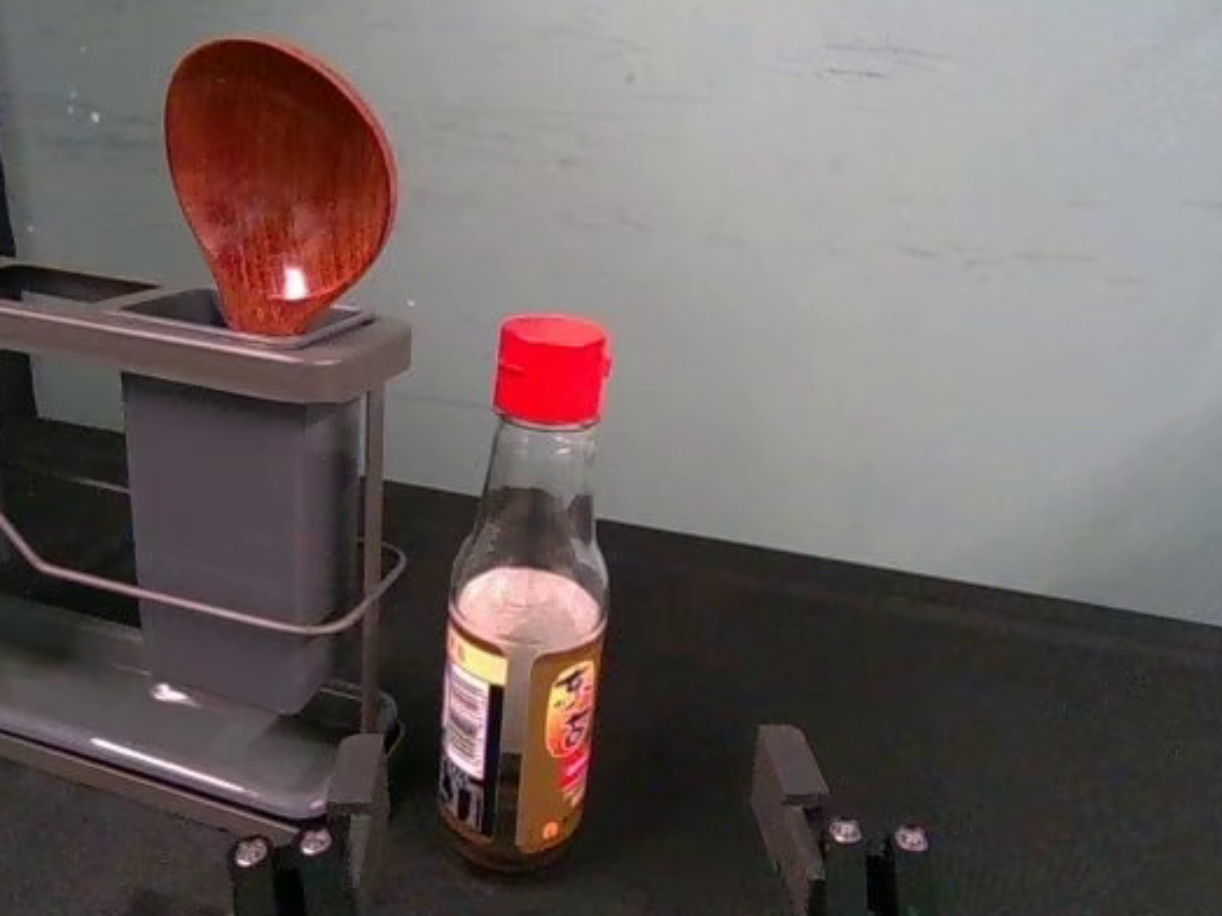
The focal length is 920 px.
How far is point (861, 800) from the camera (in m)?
0.334
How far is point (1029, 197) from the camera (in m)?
0.700
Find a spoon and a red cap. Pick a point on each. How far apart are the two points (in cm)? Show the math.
Spoon: pixel (279, 150), depth: about 22.4 cm
Red cap: pixel (552, 356), depth: about 22.3 cm
Gap in the image plane: about 8.3 cm
Depth gap = 22.4 - 22.3 = 0.1 cm
Total distance = sqrt(gap in the image plane^2 + depth gap^2) = sqrt(8.3^2 + 0.1^2) = 8.3 cm
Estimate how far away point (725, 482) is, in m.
0.834
